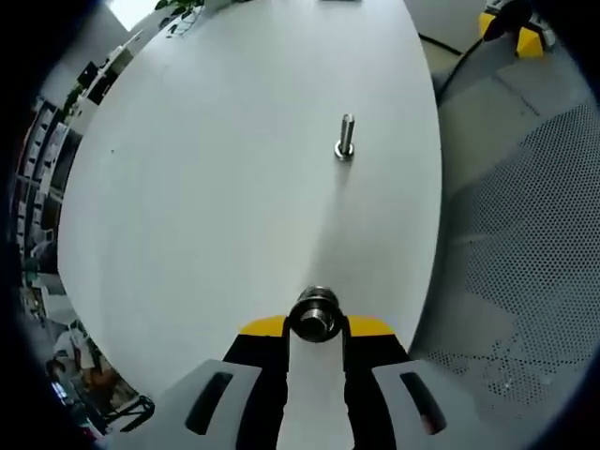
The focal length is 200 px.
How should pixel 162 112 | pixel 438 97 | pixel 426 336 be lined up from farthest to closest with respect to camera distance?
1. pixel 162 112
2. pixel 438 97
3. pixel 426 336

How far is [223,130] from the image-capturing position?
21.0 cm

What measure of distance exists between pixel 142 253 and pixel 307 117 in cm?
28.6

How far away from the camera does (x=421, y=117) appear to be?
192mm

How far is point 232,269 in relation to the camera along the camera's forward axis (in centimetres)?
18.9

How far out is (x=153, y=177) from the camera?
0.703 ft

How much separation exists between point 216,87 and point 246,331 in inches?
12.81

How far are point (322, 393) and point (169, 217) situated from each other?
280 millimetres

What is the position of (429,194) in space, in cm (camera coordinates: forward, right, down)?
(18.1, 12.5, -3.6)

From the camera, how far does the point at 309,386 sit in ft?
0.554

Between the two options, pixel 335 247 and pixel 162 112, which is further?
pixel 162 112

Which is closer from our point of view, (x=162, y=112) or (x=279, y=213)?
(x=279, y=213)

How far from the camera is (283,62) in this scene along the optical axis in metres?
0.219

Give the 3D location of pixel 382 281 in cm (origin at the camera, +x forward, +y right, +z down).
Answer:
(17.7, 6.8, 5.1)

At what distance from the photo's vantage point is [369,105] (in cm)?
19.8

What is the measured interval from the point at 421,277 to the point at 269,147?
20.9 cm

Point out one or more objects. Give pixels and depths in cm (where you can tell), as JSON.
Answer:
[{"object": "black cable", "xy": [463, 59]}, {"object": "thick metal washer", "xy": [316, 314], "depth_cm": 11.4}, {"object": "white table", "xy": [216, 187], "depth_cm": 20.1}, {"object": "metal threaded stud", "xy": [345, 139], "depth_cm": 15.6}]

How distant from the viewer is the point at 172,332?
0.614ft
